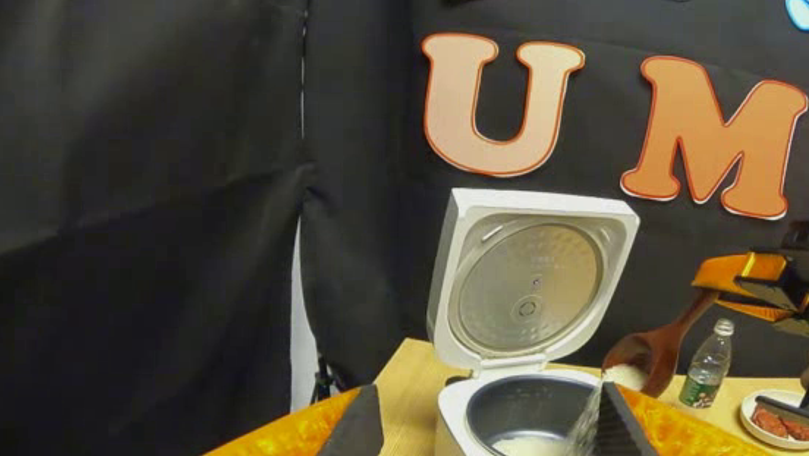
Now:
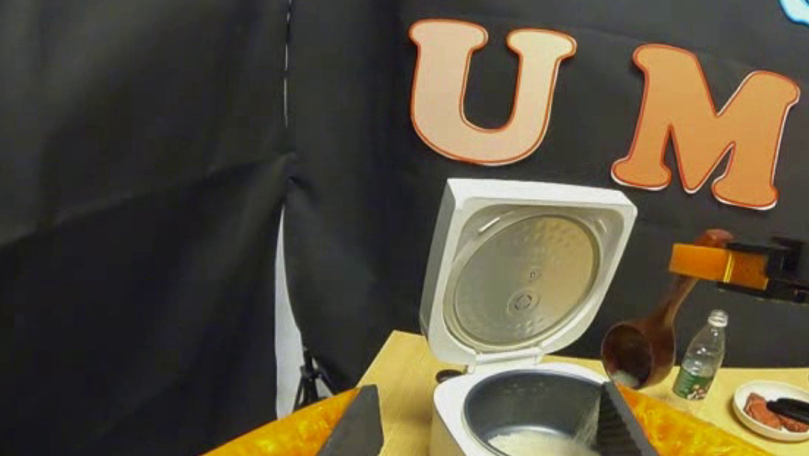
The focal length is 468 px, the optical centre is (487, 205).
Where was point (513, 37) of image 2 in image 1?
[523, 50]
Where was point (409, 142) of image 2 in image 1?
[423, 154]
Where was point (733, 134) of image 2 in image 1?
[742, 144]
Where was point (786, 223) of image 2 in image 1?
[793, 232]
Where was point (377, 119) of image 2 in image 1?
[391, 131]
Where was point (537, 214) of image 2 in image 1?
[539, 223]
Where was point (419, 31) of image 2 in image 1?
[432, 45]
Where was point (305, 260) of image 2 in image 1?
[321, 268]
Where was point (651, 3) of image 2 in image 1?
[659, 15]
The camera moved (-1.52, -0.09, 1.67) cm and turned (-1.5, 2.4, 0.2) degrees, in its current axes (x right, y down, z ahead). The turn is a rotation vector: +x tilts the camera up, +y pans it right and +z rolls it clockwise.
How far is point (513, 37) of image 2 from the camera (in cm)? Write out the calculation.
In image 1: (523, 50)
Lens distortion: too large to triangulate
Estimated depth ≈ 79.3 cm
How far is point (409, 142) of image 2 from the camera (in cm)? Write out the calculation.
In image 1: (423, 154)
Lens distortion: too large to triangulate
Estimated depth ≈ 89.1 cm
